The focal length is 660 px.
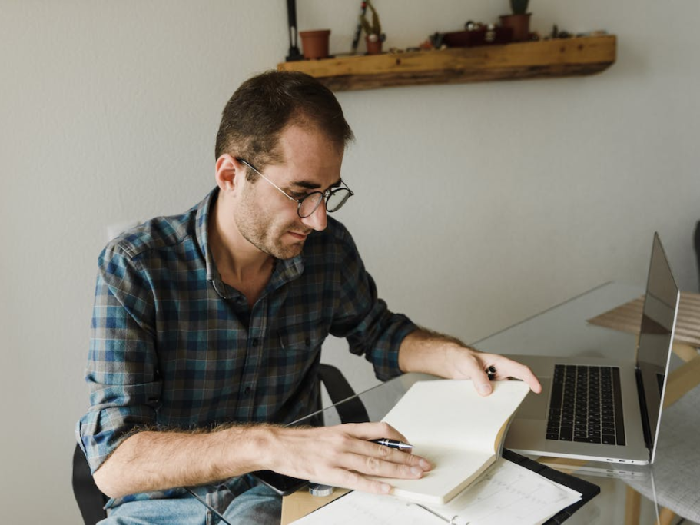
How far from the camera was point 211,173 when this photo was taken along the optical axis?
1906 millimetres

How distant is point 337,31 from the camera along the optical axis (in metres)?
2.07

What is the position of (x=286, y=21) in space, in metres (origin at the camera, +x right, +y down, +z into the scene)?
(-0.19, -0.71, 1.96)

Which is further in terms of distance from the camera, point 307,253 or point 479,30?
point 479,30

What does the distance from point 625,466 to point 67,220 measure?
4.65 ft

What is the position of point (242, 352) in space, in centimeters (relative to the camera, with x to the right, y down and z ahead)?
(-22, 19, 137)

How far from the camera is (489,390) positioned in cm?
124

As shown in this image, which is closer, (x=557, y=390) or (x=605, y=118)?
(x=557, y=390)

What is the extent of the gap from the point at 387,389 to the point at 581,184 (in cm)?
160

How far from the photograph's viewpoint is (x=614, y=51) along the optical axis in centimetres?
240

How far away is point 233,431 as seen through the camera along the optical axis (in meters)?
1.09

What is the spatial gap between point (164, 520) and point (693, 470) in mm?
930

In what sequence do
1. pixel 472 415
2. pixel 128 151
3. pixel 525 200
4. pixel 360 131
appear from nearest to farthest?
pixel 472 415
pixel 128 151
pixel 360 131
pixel 525 200

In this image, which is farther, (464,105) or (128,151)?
(464,105)

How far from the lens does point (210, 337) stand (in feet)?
4.35

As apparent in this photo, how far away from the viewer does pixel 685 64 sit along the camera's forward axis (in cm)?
278

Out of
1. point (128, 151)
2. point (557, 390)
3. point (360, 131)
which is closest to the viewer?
point (557, 390)

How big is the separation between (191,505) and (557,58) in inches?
74.6

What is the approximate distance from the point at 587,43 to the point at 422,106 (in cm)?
64

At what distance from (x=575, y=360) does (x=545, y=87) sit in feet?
4.27

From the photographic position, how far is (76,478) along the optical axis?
124 cm

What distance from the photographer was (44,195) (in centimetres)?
168

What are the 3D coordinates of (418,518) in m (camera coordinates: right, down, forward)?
(0.10, 0.36, 0.93)
